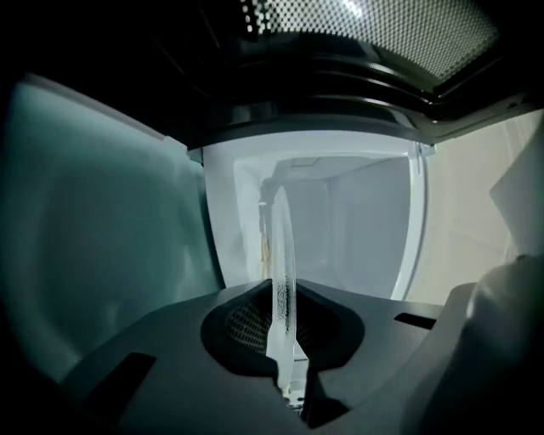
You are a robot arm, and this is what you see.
line length the surface at x=322, y=153 to the surface at x=220, y=146: 3 in
closest to lens, the surface at x=297, y=254 or the surface at x=237, y=242: the surface at x=237, y=242
the surface at x=335, y=124 depth: 3 in
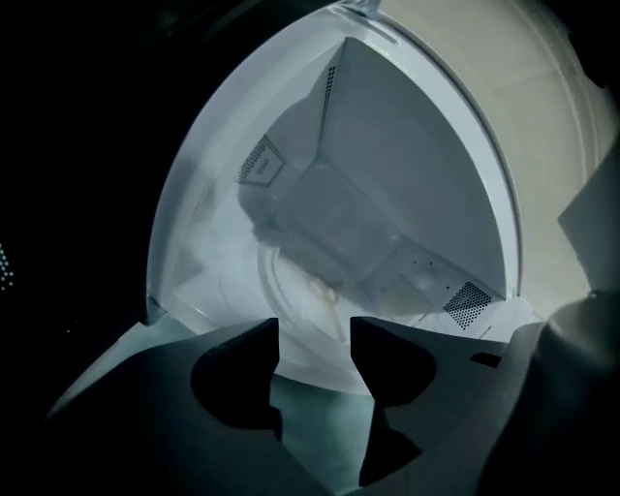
line length the surface at x=398, y=301 to the surface at x=297, y=231: 10 in
closest to lens, the surface at x=317, y=232 or the surface at x=226, y=181: the surface at x=226, y=181
the surface at x=188, y=325 depth: 3 in
